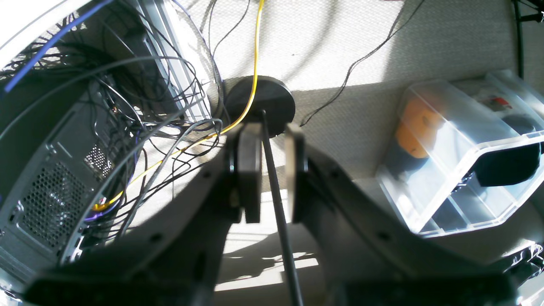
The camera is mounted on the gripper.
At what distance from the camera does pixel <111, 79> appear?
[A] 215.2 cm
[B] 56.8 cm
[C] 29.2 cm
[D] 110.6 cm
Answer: [B] 56.8 cm
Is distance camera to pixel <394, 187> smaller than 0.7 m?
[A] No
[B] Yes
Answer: [A] No
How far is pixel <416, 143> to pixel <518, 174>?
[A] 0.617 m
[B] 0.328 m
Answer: [B] 0.328 m
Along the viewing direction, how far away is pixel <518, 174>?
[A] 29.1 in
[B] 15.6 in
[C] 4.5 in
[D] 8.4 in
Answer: [A] 29.1 in
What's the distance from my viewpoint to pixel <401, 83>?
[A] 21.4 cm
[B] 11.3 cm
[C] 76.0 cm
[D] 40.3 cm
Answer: [C] 76.0 cm
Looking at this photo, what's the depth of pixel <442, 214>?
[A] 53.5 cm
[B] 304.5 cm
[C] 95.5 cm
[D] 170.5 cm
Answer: [C] 95.5 cm
